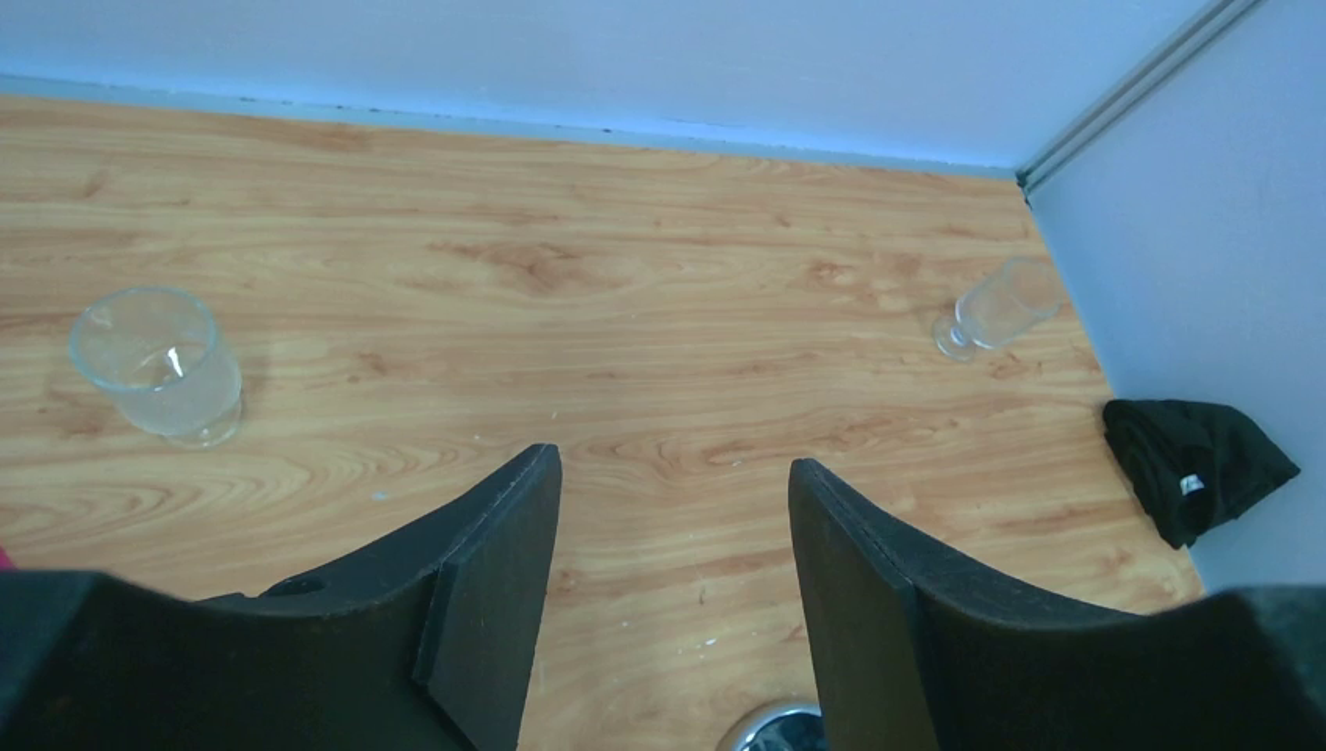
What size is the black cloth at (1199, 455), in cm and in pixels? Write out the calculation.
Real size ≈ 13.9 cm
Opposite edges: (1165, 401), (1238, 515)
Size in pixels = √((1238 - 1165)² + (515 - 401)²) = 135 px
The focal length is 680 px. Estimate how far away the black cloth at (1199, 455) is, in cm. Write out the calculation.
Distance from the camera = focal length × real size / size in pixels = 680 × 13.9 / 135 = 70.0 cm
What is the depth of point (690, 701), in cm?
50.2
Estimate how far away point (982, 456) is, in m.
0.696
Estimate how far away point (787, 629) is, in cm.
55.0
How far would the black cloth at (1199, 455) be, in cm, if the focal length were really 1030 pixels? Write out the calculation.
Distance from the camera = focal length × real size / size in pixels = 1030 × 13.9 / 135 = 106.1 cm
